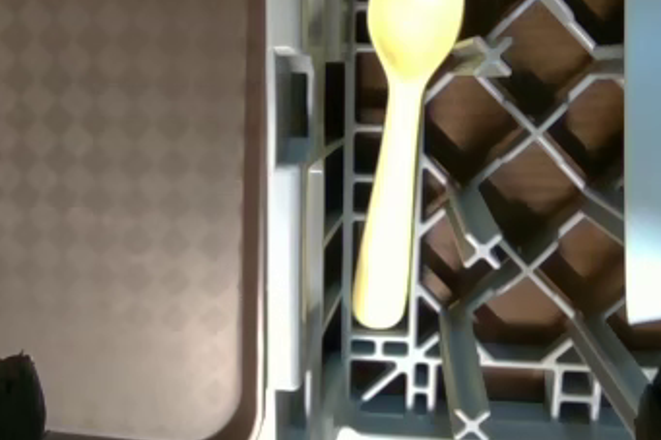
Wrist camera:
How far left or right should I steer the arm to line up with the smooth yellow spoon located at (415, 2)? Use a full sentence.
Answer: The off-center distance of the smooth yellow spoon from the gripper centerline is 2.6 centimeters to the right.
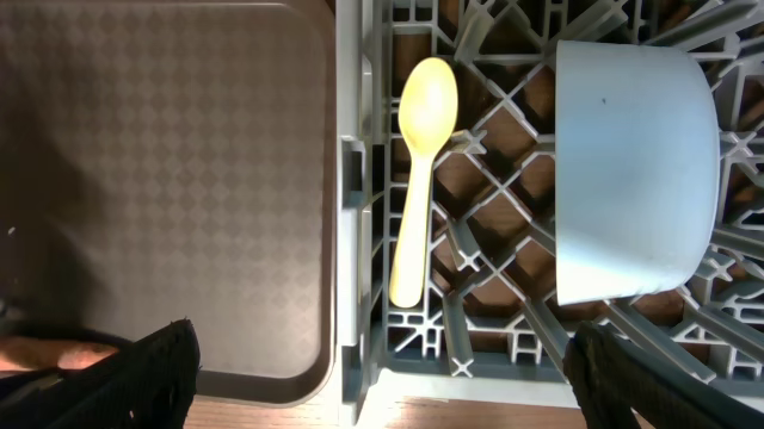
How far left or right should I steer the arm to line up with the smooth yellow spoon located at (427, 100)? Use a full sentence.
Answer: The off-center distance of the smooth yellow spoon from the gripper centerline is 2.6 centimeters to the right.
